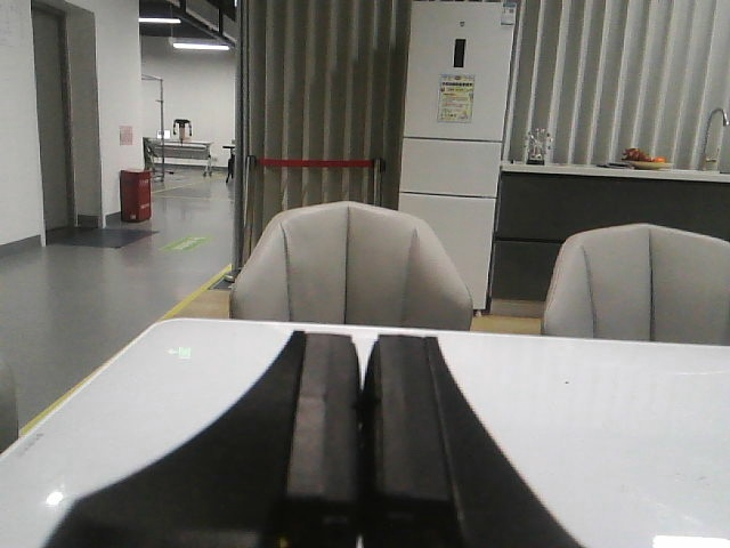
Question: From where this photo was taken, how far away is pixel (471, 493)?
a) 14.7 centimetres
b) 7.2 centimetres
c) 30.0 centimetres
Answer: b) 7.2 centimetres

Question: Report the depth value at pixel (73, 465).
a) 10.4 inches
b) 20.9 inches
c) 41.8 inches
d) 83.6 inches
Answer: b) 20.9 inches

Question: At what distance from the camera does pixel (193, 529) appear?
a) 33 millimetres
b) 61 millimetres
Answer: b) 61 millimetres

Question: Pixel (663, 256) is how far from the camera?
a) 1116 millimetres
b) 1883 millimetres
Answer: a) 1116 millimetres

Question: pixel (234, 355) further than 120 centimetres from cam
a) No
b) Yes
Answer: a) No

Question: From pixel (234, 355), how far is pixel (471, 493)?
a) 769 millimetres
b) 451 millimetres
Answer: a) 769 millimetres

